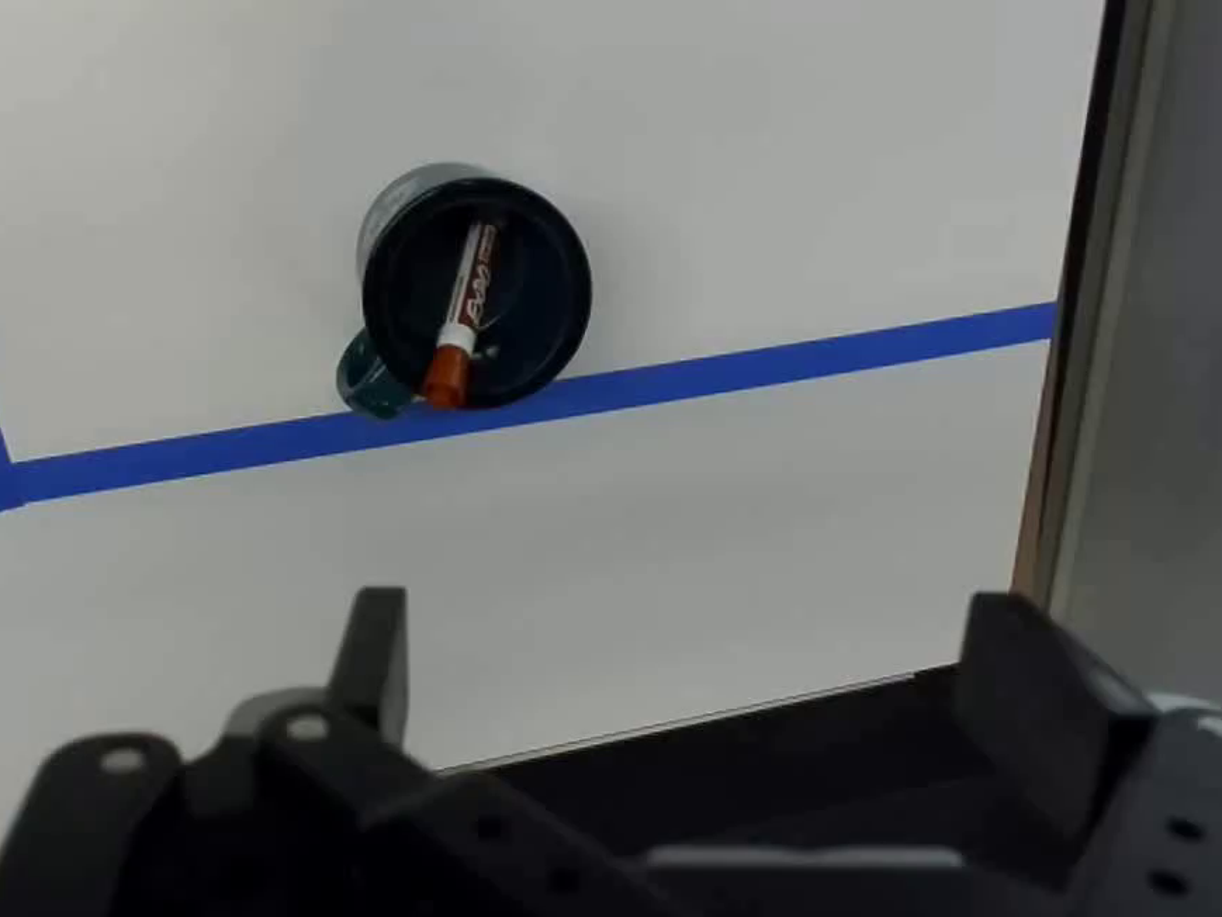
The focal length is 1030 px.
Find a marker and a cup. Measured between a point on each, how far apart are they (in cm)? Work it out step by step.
Marker: pixel (460, 317), depth ~ 47.2 cm
Cup: pixel (549, 296), depth ~ 48.6 cm
Difference across the image ~ 4.3 cm
Depth difference = 48.6 - 47.2 = 1.4 cm
Total distance = sqrt(difference across the image**2 + depth difference**2) = sqrt(4.3**2 + 1.4**2) = 4.5 cm
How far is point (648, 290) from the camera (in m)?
0.57
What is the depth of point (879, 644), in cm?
72.5
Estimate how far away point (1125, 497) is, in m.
0.96
